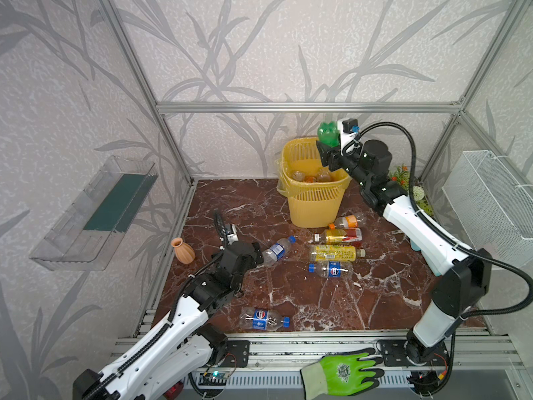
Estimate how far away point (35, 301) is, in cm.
54.5
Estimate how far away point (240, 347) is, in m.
0.76
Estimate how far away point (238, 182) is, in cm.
122.3
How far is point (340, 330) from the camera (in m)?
0.80
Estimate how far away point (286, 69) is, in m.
0.87
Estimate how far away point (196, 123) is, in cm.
103.1
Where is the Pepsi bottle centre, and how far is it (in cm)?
(329, 269), 86.7 cm
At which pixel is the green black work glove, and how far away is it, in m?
(350, 374), 0.704 m
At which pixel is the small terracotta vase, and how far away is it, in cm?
(184, 253), 88.7 cm
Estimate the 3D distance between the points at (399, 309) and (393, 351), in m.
0.14
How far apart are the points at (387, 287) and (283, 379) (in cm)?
45.4
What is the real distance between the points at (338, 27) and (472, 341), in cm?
108.6
